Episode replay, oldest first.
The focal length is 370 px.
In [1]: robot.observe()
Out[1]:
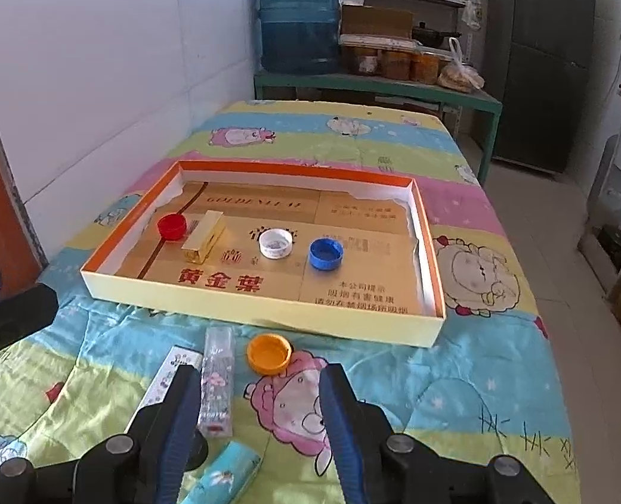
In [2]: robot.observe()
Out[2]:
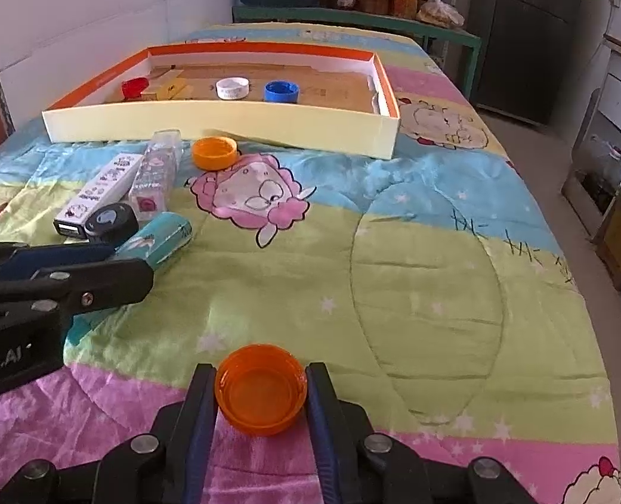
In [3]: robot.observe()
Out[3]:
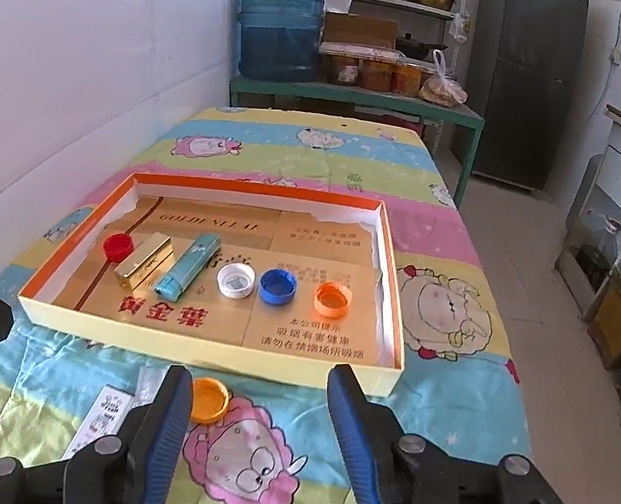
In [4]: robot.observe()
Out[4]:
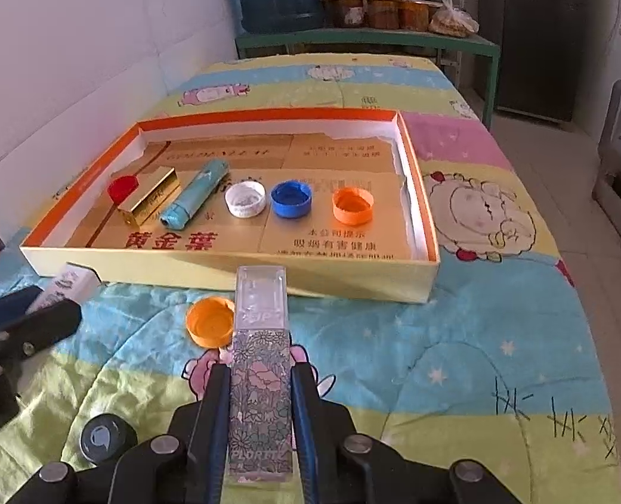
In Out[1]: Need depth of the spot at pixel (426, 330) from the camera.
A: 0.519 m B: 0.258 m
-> B
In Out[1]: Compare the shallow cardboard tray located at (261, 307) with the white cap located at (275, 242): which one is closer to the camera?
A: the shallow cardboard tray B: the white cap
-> A
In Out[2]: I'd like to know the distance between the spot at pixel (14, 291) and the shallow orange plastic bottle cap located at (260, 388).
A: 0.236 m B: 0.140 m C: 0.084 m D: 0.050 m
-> C
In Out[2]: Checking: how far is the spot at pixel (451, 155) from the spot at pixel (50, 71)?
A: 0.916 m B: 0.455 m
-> B
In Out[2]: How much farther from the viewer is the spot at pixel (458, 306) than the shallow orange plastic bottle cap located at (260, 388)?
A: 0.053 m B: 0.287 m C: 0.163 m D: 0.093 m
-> A
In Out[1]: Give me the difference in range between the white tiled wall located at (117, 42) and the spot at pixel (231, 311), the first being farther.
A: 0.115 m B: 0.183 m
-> A
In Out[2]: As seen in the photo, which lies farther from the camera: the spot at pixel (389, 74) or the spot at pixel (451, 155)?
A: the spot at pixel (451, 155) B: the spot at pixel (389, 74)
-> B
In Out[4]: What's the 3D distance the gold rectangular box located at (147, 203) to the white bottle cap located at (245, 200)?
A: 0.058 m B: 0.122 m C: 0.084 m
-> C
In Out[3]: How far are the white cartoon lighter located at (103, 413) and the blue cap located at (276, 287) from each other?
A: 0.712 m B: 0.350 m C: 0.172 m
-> C
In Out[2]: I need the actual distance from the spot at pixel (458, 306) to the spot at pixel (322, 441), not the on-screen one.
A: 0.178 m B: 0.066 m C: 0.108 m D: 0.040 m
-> C
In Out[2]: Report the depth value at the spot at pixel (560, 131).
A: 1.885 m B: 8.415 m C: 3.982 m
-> A
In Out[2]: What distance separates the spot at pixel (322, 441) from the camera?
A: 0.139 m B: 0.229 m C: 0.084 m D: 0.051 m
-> C
